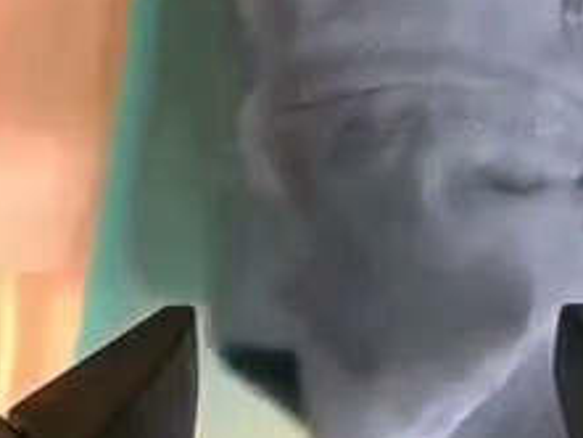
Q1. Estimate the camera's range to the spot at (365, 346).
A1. About 15.8 centimeters.

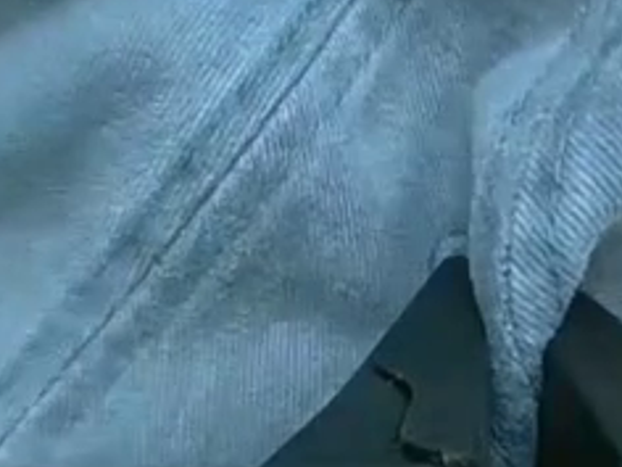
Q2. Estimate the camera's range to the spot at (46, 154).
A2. About 13.9 centimeters.

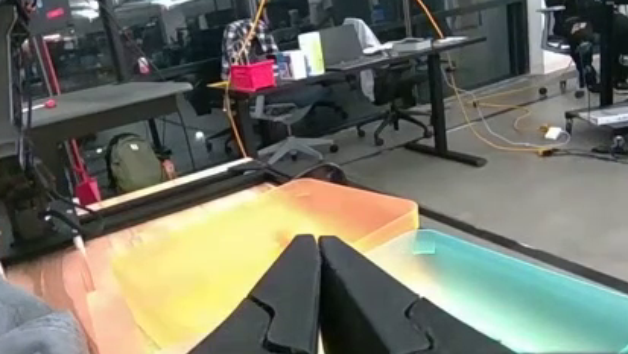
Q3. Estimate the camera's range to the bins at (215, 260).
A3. About 54.2 centimeters.

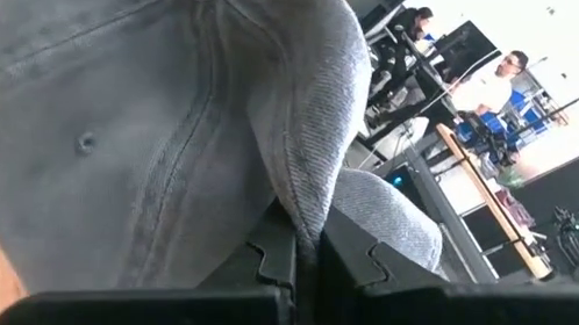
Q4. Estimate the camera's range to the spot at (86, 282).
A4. About 13.0 centimeters.

